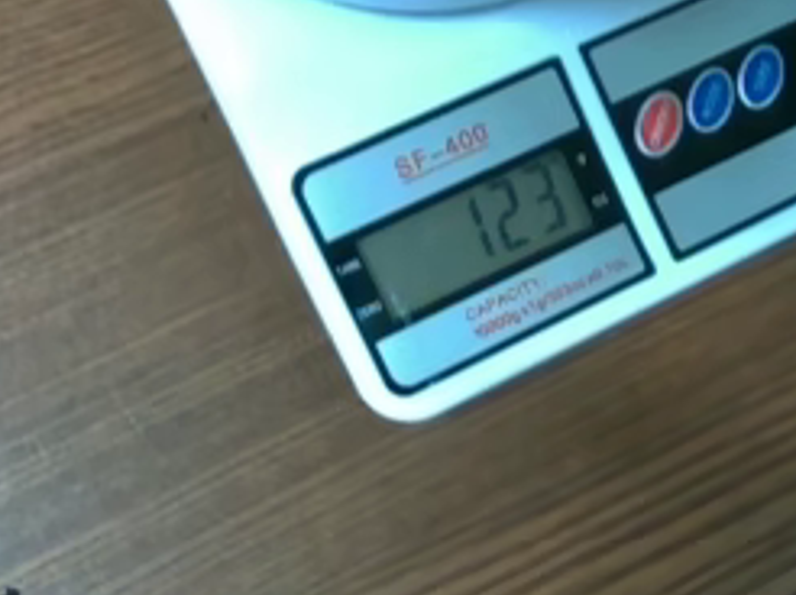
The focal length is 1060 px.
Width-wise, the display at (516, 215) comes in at 21mm.
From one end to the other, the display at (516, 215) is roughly 51mm.
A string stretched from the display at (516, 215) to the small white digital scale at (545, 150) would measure 16mm.
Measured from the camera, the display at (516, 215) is 242mm away.
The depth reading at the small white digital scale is 243mm.
